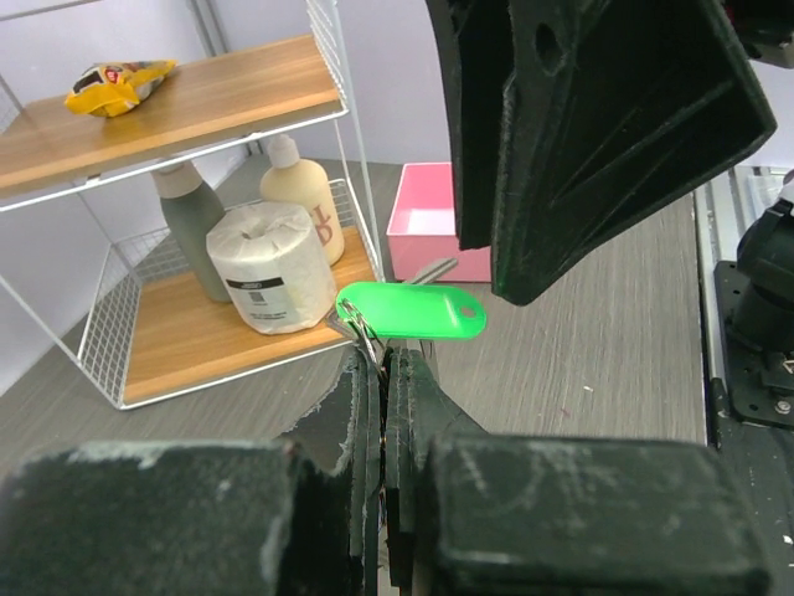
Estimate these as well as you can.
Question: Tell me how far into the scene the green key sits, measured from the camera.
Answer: about 5.8 in

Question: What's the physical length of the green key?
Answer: about 1.9 in

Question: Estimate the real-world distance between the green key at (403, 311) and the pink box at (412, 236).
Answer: about 15.2 in

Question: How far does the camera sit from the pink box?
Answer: about 20.7 in

